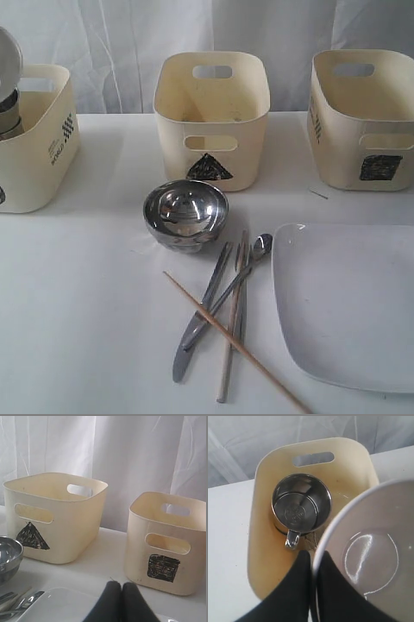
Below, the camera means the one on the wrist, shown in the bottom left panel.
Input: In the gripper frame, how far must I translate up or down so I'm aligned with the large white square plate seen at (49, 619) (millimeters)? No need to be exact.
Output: down by 191
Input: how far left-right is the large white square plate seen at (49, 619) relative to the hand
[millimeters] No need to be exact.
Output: left by 105
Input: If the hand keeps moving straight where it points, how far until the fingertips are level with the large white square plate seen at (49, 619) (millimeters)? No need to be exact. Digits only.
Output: 218
